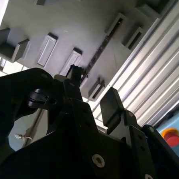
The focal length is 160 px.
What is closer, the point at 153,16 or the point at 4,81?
the point at 4,81

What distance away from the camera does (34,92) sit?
0.319 ft

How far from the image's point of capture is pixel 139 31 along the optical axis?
0.237 meters

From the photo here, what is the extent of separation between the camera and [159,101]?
0.327 m

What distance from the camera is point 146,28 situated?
25.5 cm

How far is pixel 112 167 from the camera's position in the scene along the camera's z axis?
7.1 cm

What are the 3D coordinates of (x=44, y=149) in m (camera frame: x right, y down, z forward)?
(-0.019, 0.025, 0.065)

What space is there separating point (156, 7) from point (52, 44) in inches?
6.60

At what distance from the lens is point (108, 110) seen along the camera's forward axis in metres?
0.141

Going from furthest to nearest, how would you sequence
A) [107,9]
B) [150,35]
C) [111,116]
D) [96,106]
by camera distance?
[96,106], [150,35], [107,9], [111,116]

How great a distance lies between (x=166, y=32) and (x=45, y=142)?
0.894 feet

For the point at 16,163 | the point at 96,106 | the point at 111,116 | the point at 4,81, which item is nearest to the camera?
the point at 16,163

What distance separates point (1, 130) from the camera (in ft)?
0.199

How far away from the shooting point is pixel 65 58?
27.4cm

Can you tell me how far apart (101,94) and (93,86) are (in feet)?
0.119

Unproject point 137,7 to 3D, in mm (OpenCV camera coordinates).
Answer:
(72, -122, 237)

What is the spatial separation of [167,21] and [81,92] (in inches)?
7.48

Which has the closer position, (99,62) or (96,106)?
(99,62)

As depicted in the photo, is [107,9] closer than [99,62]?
Yes

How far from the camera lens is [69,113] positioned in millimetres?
87

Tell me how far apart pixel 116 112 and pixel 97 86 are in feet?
0.502

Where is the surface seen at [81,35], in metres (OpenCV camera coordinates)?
(-0.013, -0.087, 0.259)

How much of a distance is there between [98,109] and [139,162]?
26.4cm
